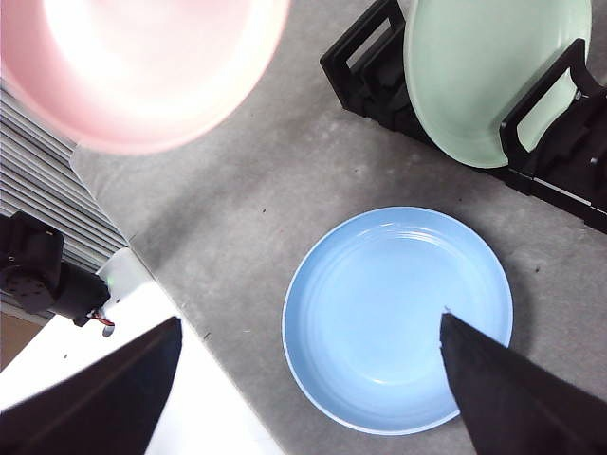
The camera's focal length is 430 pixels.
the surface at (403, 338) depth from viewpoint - 14.4 inches
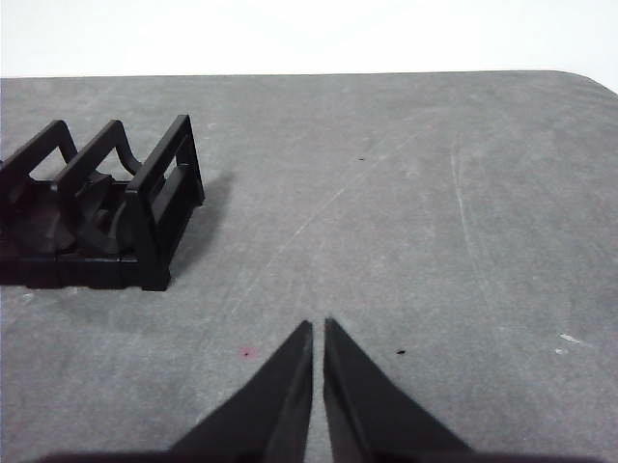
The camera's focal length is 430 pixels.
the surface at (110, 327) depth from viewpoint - 10.5 inches
